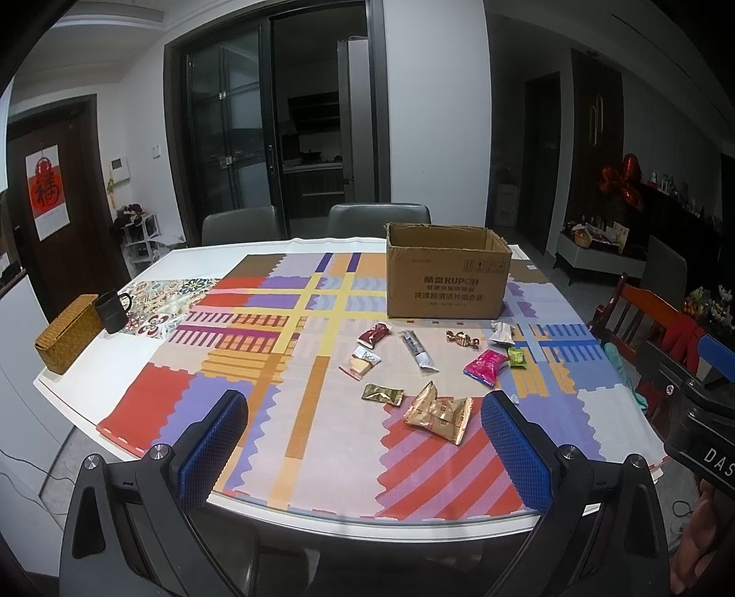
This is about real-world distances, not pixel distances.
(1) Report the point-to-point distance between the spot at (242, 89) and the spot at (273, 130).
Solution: 1.4 feet.
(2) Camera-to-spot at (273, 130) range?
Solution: 4.8 feet.
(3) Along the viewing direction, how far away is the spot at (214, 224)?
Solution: 3.5 feet.
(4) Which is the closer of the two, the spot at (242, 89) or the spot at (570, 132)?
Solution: The spot at (242, 89).
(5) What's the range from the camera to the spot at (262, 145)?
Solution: 5.1 feet.
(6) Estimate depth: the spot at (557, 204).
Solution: 7.3 feet.
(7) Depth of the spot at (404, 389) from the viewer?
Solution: 1.4 feet.
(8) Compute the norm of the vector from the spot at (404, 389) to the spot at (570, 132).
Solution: 9.4 feet.
